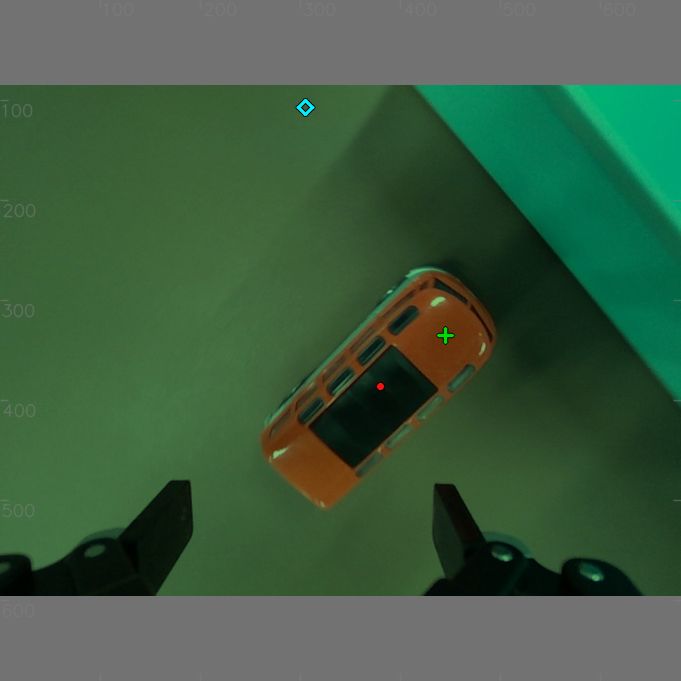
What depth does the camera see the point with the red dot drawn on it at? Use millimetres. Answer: 171 mm
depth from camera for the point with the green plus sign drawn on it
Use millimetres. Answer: 170 mm
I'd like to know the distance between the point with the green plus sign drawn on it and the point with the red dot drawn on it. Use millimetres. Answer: 34 mm
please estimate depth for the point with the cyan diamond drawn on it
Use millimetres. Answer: 207 mm
